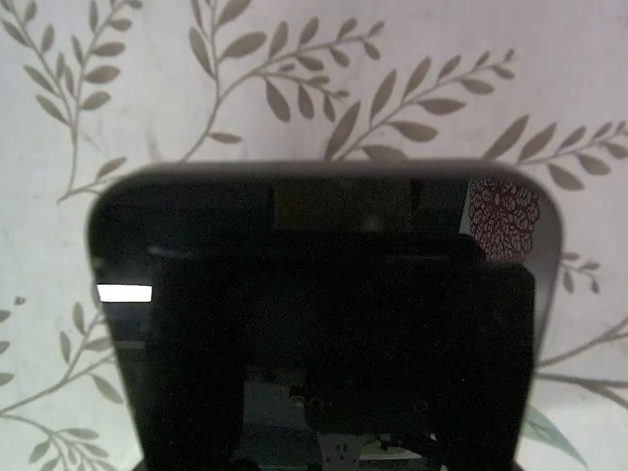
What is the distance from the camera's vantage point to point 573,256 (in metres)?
0.098

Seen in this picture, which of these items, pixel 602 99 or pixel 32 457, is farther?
pixel 32 457

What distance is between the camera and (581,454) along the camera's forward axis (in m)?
0.106

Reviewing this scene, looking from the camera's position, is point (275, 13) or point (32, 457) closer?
point (275, 13)

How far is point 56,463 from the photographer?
113 millimetres

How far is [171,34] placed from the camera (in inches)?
3.72

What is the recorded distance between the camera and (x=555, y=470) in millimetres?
107

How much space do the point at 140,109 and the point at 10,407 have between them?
0.279ft

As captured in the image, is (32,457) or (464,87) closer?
(464,87)

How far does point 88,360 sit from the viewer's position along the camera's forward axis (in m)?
0.108

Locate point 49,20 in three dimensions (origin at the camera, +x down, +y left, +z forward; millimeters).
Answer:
(-47, 61, 95)

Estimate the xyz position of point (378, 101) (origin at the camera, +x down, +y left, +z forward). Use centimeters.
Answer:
(-3.0, -1.5, 9.4)

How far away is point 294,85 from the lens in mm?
95

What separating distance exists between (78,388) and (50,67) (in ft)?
0.253

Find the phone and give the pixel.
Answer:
(319,281)

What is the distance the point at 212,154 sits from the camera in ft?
0.322

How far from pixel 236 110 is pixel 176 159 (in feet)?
0.061

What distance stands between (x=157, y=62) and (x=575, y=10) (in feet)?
0.320
